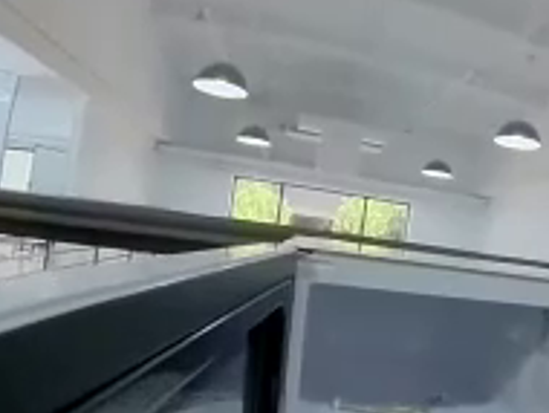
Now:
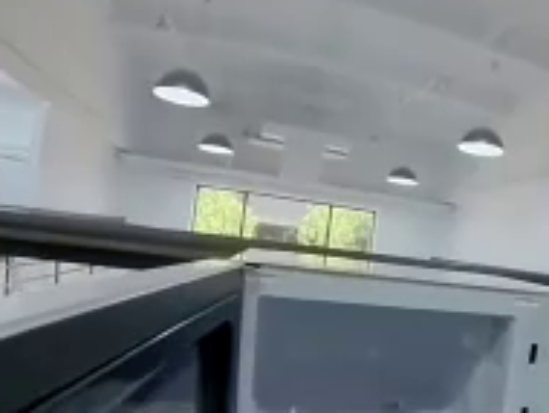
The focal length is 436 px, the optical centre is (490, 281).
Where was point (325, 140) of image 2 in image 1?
[361, 132]
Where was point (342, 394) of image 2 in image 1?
[386, 385]
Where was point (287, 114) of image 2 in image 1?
[324, 106]
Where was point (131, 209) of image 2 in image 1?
[169, 199]
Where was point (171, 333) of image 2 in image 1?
[226, 320]
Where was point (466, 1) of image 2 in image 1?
out of view
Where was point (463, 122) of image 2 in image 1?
[499, 116]
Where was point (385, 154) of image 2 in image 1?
[421, 147]
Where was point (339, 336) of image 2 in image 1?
[385, 326]
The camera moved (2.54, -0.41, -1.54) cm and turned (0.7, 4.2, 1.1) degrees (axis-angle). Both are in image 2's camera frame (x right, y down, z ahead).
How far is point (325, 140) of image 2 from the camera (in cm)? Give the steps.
Match in image 1: (361, 132)
Lens distortion: too large to triangulate
Depth ≈ 566.0 cm
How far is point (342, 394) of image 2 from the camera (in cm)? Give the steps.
Match in image 1: (386, 385)
Lens distortion: too large to triangulate
Depth ≈ 58.9 cm
